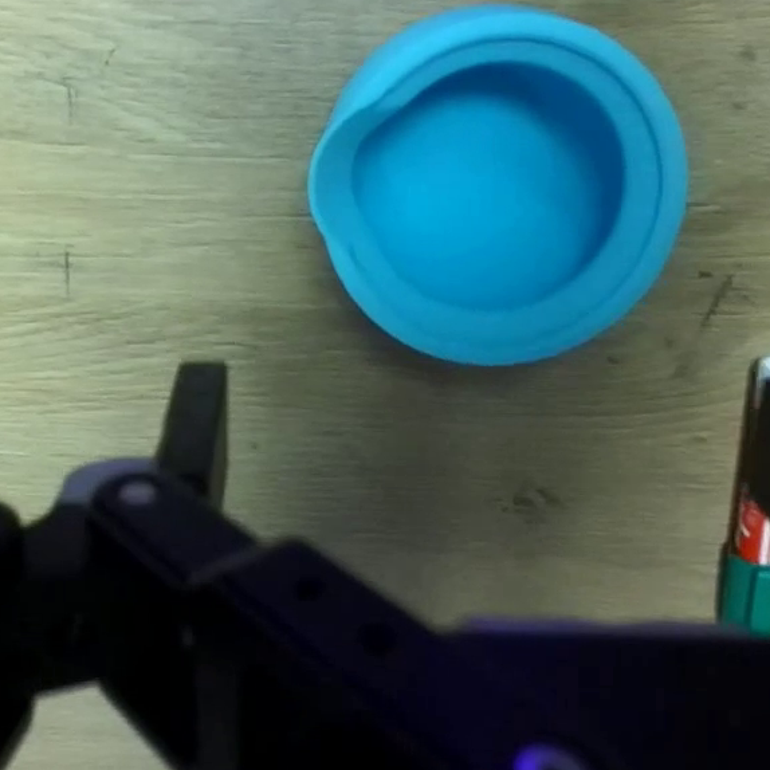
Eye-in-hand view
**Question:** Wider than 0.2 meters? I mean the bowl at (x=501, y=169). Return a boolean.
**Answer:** false

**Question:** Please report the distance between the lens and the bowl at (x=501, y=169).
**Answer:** Maybe 30 centimeters.

